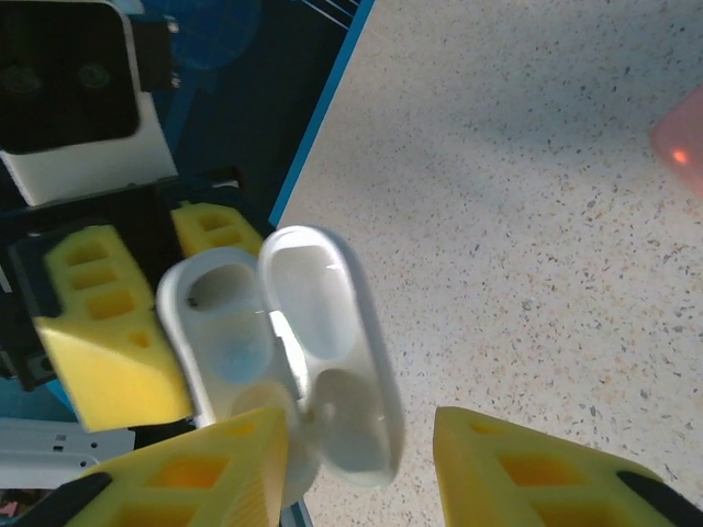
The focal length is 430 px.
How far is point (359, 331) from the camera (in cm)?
8.7
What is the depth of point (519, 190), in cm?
30.2
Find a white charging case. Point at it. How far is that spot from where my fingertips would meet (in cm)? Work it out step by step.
Where the fingertips would meet: pixel (359, 427), depth ≈ 9.3 cm
White charging case: pixel (225, 304), depth ≈ 10.2 cm
Ahead = object depth − fingertip depth = 10.2 − 9.3 = 0.9 cm
Right of the fingertips ≈ -3.2 cm
Down from the fingertips ≈ -2.6 cm
Total distance = √(ahead² + right² + down²) = √(0.9² + (-3.2)² + (-2.6)²) = 4.2 cm
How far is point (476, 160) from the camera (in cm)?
34.5
